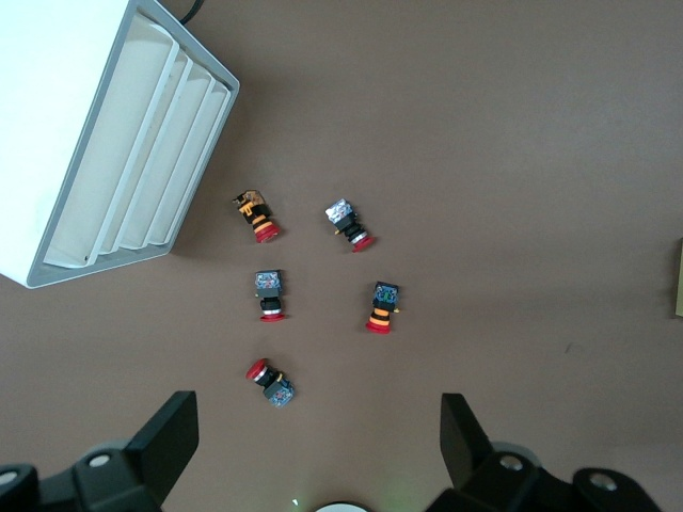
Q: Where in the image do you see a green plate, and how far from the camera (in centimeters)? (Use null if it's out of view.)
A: null
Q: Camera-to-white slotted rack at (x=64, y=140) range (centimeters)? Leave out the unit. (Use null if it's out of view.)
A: 35.5
